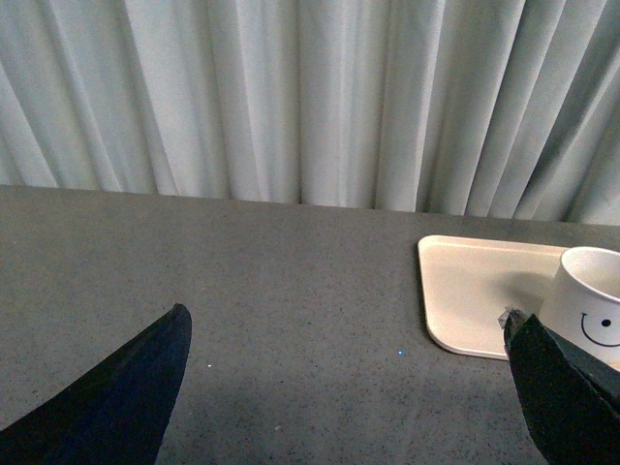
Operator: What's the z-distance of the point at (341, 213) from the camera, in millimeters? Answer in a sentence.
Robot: The camera is 679 mm from the point at (341, 213).
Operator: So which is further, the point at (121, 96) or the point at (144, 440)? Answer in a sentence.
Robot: The point at (121, 96), it's more distant.
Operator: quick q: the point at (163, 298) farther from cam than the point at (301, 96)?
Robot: No.
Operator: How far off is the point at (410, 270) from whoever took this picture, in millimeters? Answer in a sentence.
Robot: It's roughly 528 mm from the lens.
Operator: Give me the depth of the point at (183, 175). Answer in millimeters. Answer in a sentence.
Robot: The depth is 693 mm.
